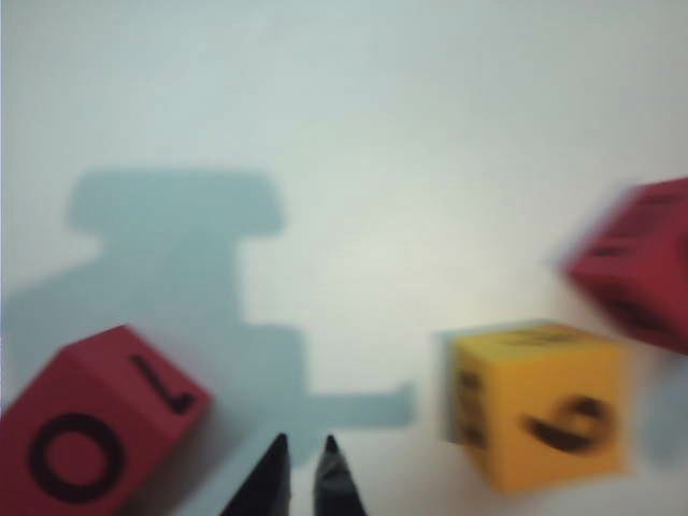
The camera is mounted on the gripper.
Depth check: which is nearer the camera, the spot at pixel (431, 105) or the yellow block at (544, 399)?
the yellow block at (544, 399)
